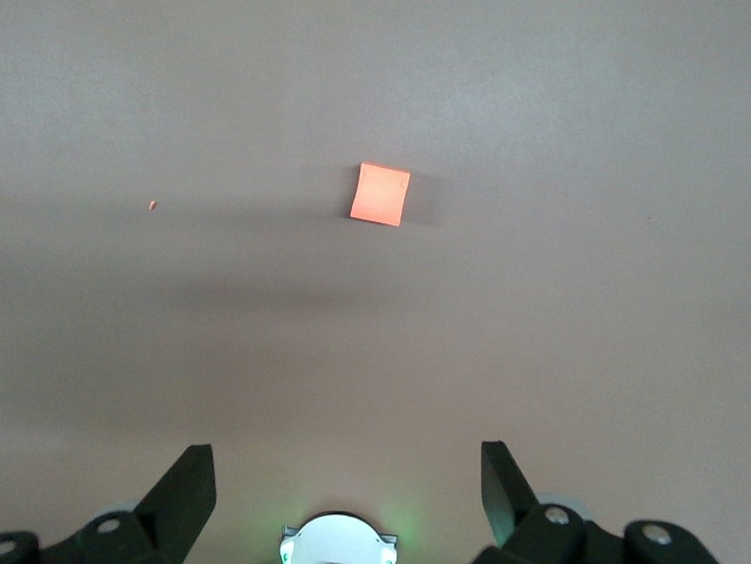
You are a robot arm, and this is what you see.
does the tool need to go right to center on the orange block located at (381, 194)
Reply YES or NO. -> YES
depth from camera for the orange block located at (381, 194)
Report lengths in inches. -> 21.0 inches
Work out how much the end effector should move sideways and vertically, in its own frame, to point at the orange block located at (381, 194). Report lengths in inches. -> right 0.7 inches and up 4.8 inches
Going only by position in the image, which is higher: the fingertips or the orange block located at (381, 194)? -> the orange block located at (381, 194)
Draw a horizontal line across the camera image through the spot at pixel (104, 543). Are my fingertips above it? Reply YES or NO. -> YES
